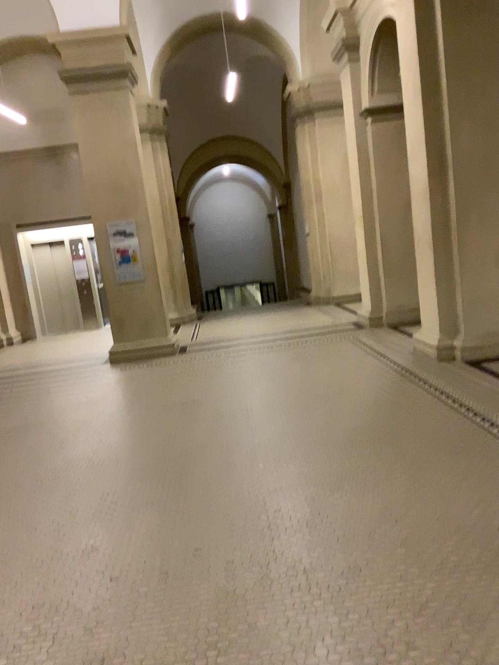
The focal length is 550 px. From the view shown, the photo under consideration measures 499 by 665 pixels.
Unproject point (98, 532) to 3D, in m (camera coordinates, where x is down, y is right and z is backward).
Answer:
(1.13, -0.81, -3.00)

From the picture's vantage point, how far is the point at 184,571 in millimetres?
2531

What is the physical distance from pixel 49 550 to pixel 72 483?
84 centimetres

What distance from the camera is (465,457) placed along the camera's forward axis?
331 cm

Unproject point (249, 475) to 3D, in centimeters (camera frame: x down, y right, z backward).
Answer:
(95, 1, -348)

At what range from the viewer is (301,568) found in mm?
2439

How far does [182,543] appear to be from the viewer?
2.78 metres

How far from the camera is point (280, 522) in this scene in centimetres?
286

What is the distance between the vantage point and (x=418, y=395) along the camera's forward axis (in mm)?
4520

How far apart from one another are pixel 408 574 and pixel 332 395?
2.56 metres

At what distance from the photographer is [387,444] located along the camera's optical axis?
3645mm

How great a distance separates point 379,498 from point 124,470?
5.84 feet

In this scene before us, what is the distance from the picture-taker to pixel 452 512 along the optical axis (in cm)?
274

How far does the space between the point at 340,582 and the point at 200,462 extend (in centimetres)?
164

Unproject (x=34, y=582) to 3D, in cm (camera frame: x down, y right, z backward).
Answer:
(122, -102, -262)

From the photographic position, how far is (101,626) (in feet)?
7.32
